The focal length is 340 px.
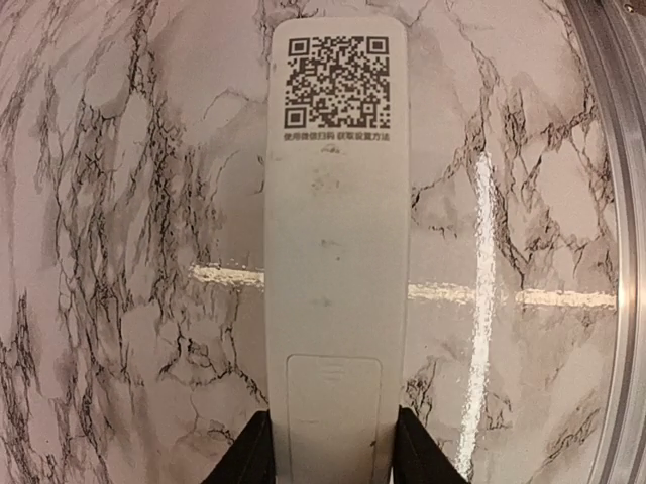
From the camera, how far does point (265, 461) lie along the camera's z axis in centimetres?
7.7

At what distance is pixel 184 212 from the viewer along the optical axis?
0.171 m

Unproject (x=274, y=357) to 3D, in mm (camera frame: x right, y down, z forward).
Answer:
(-14, 27, 82)

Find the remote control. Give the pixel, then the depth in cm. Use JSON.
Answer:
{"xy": [335, 232], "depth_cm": 7.8}

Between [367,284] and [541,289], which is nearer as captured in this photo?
[367,284]

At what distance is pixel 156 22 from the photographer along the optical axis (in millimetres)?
196

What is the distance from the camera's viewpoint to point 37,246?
180 millimetres

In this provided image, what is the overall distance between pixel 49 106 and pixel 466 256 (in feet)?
1.056

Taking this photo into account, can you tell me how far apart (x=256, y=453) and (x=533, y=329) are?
142 millimetres

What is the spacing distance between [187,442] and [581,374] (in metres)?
0.217

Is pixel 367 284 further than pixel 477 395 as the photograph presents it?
No

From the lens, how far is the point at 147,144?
180 millimetres

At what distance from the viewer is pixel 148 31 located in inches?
7.70

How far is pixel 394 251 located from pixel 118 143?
19.5 cm

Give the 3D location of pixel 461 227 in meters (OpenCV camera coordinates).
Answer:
(0.064, -0.011, 0.157)

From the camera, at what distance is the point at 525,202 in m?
0.155

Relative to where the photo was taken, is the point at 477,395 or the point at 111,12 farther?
the point at 111,12

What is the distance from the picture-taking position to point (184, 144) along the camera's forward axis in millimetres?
177
